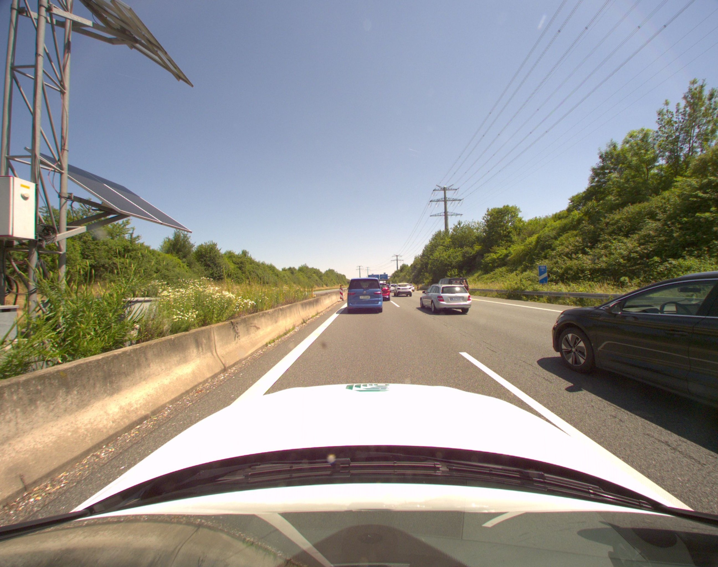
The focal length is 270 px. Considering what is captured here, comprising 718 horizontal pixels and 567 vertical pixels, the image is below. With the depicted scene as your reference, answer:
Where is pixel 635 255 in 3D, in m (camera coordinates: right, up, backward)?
(16.24, 1.57, -16.05)

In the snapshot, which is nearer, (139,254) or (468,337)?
(139,254)

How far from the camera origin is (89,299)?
10.8 ft

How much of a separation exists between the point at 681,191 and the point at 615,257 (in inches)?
268

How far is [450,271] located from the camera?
5068 centimetres

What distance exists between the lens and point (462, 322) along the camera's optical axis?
9.95 meters

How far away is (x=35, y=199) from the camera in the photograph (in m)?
2.88

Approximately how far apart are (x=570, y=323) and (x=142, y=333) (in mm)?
6732

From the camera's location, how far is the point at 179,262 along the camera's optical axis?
39.3 meters

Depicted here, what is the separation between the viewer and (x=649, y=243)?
51.7 feet

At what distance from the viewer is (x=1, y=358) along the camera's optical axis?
91.1 inches

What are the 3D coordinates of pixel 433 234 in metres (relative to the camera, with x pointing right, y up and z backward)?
(19.92, 13.32, -77.06)

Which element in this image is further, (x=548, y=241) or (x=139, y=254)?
(x=548, y=241)

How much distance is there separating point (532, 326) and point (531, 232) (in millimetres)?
34164

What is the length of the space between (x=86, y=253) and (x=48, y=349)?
33.5 meters

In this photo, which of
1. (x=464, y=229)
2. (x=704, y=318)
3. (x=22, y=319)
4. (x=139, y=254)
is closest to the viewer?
(x=22, y=319)

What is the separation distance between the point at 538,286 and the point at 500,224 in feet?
93.9

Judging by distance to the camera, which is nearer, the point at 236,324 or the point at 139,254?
the point at 139,254

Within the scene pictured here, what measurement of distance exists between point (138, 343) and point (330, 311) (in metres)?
11.8

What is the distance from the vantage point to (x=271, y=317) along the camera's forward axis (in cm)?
763

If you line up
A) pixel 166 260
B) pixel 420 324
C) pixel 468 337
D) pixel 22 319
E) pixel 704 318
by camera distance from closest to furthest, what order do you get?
pixel 22 319
pixel 704 318
pixel 468 337
pixel 420 324
pixel 166 260

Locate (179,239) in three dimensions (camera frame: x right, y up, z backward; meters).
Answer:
(-29.07, 6.59, -42.38)

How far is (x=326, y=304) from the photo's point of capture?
57.3 feet
